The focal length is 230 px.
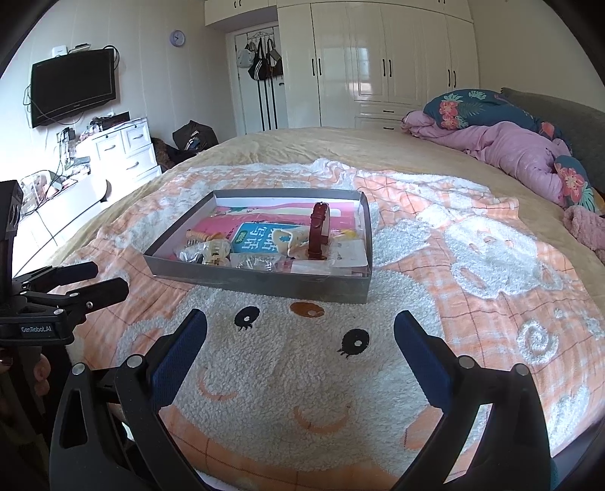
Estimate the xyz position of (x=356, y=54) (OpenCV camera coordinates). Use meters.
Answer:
(0.614, -2.155, 1.849)

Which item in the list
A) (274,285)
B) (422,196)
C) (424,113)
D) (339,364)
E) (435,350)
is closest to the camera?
(435,350)

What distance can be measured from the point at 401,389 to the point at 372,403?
0.088ft

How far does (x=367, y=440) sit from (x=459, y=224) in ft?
1.228

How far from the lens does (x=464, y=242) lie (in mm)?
320

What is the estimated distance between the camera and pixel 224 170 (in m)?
0.716

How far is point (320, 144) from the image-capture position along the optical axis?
0.994 meters

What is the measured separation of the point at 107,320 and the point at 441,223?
54.7 centimetres

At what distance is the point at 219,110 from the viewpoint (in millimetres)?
2679

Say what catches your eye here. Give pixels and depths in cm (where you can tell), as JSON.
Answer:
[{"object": "pink quilt", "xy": [507, 151]}, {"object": "red watch strap", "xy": [318, 232], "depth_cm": 27.6}]

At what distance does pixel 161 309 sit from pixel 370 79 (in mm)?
2804

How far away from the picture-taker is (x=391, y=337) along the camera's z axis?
0.195m

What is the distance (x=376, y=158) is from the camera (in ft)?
2.520

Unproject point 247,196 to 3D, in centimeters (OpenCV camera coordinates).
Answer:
(-10.6, -10.3, 44.7)

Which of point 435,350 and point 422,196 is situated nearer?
point 435,350

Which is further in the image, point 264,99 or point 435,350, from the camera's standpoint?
point 264,99

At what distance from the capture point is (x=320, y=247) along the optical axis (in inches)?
11.30

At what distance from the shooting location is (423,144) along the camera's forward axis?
3.596 ft
